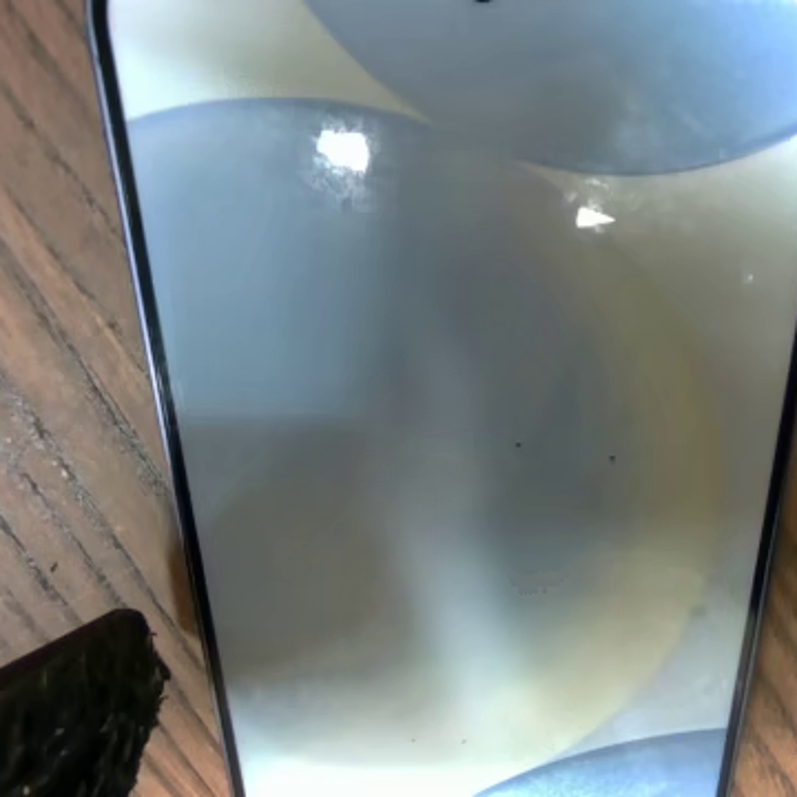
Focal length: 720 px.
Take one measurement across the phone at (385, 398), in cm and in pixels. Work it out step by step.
Actual size ≈ 8.4 cm
Endpoints: (158, 398), (795, 398)
Apparent size = 795 - 158 = 637 px
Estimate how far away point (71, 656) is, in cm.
7.9
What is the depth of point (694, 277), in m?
0.090
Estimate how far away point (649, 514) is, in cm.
10.1
